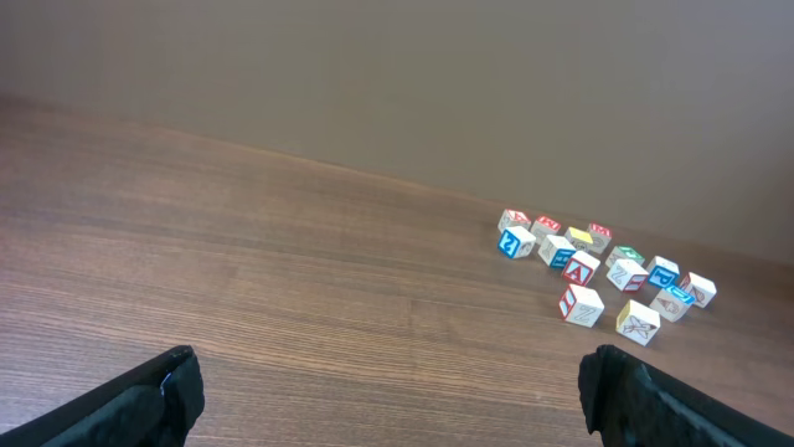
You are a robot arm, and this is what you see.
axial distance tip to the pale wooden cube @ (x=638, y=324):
25.8 cm
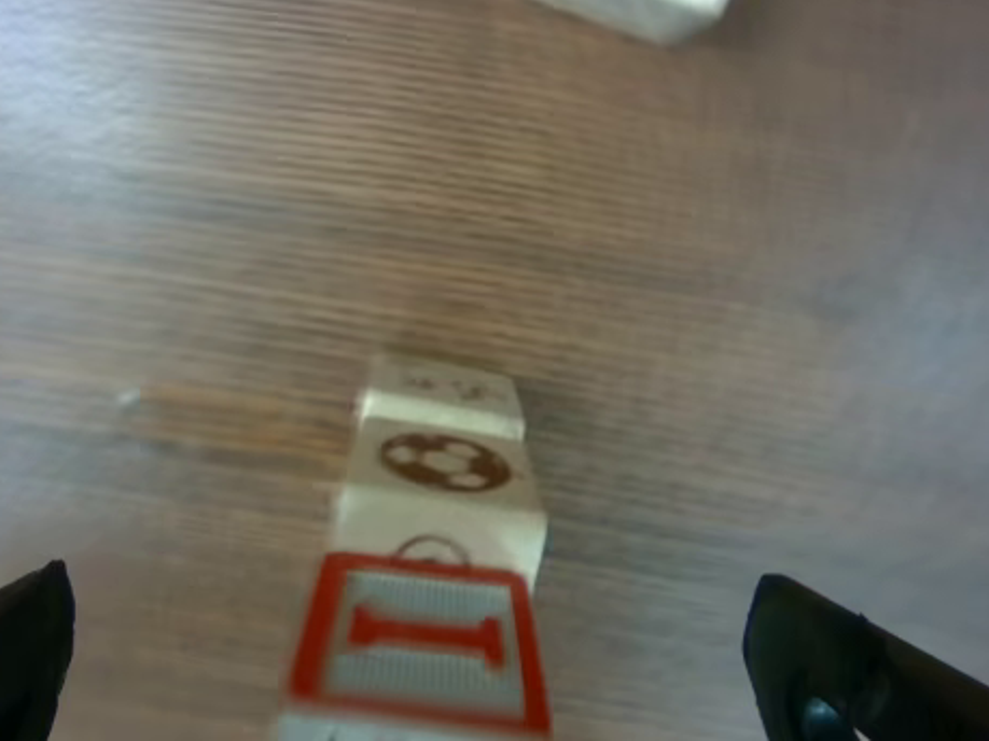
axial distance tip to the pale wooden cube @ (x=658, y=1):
5.3 cm
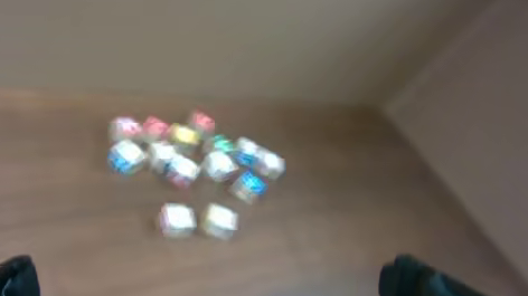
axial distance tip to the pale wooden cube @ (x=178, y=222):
30.6 cm
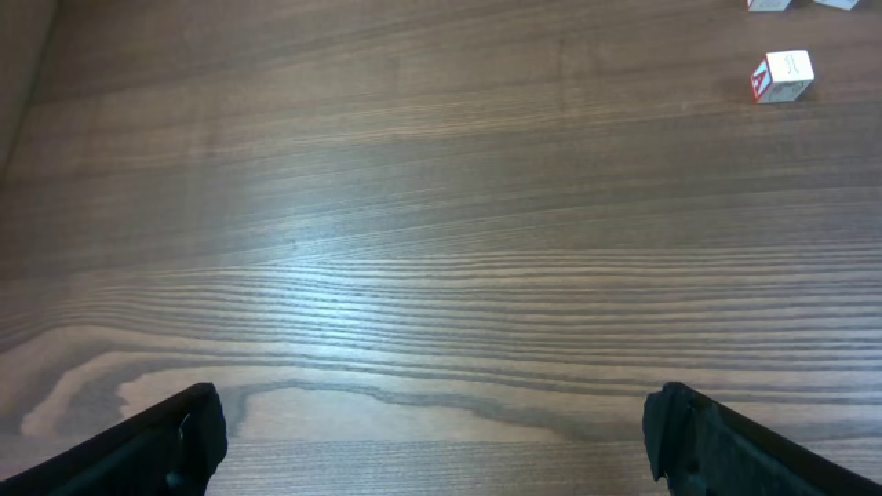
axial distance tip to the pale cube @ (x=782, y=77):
31.3 cm
